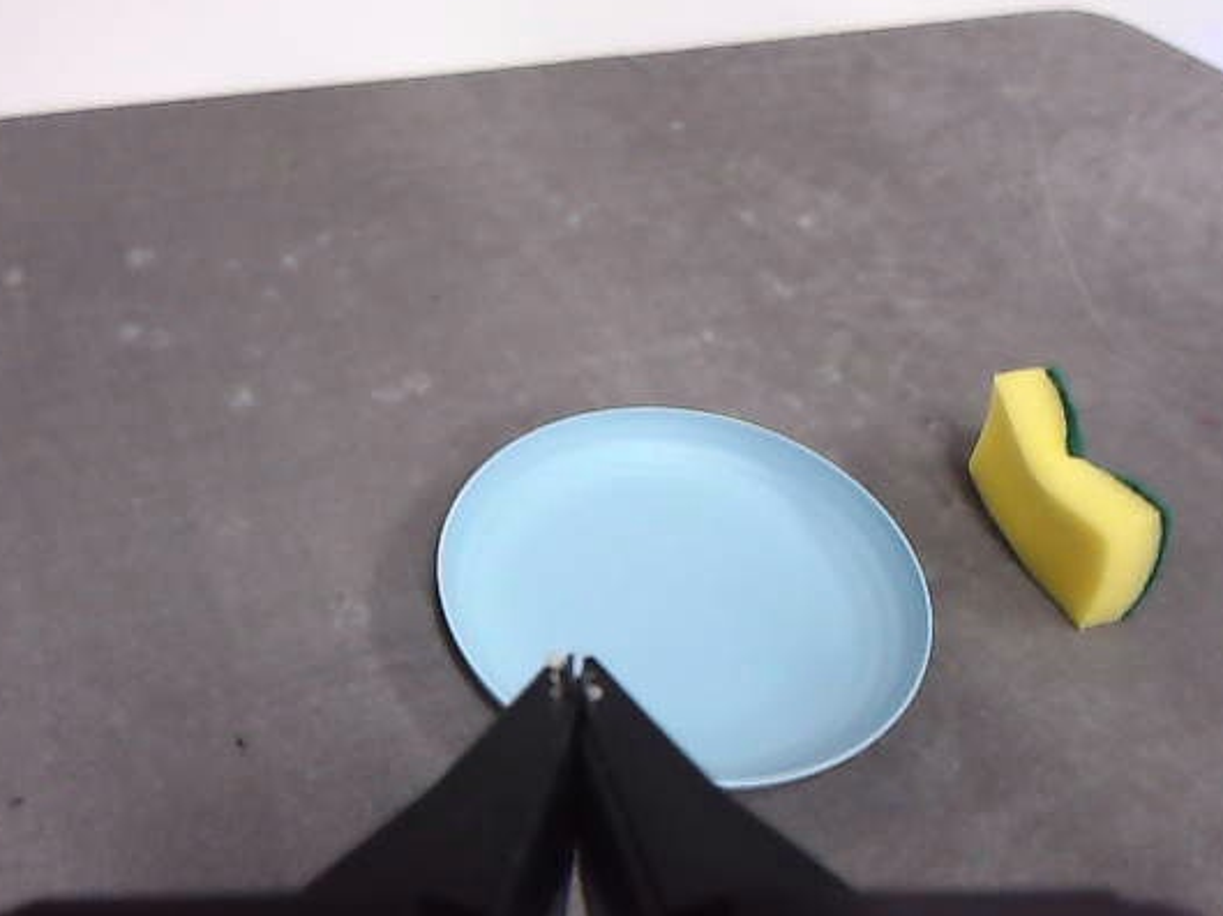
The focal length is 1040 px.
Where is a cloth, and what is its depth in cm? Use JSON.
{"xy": [1064, 504], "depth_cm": 43.6}
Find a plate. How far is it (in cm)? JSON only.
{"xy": [684, 589], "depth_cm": 44.6}
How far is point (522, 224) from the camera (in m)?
0.662
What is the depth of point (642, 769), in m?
0.098
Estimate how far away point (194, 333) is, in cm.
55.0
